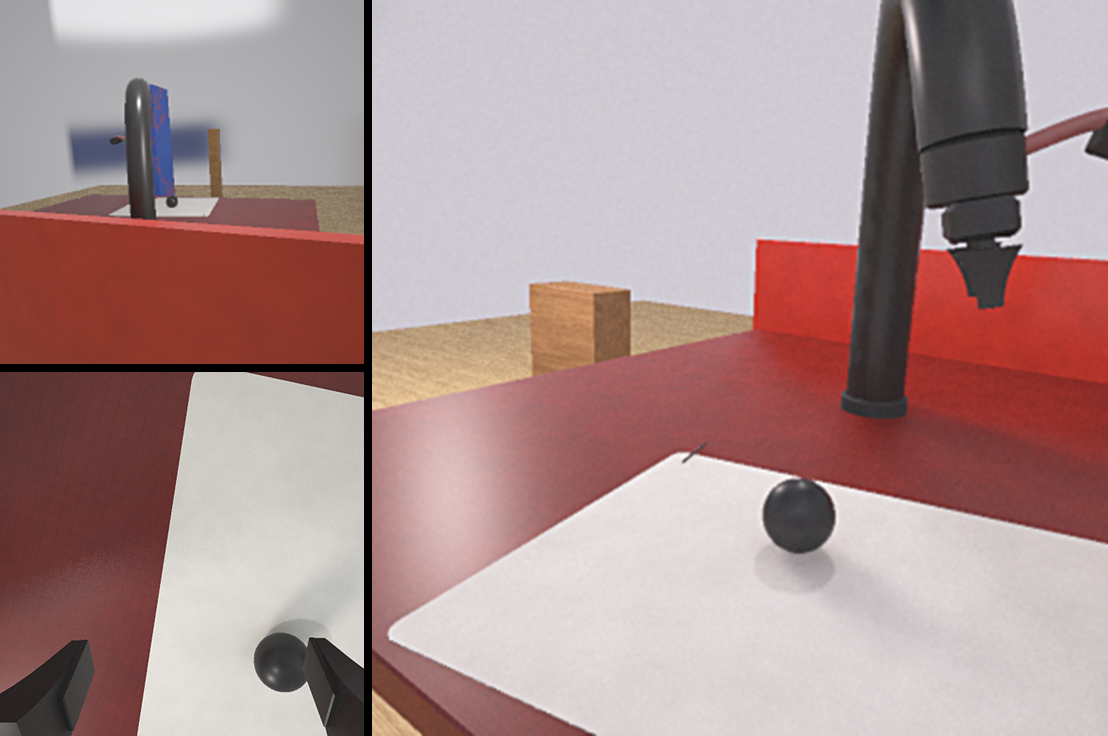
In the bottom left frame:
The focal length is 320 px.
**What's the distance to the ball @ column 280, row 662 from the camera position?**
approximately 0.288 m

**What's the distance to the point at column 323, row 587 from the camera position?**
approximately 0.319 m

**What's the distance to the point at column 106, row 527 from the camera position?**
approximately 0.310 m

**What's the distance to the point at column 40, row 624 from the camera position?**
approximately 0.344 m

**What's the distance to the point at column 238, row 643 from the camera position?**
approximately 0.342 m

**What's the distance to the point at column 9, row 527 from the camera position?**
approximately 0.314 m

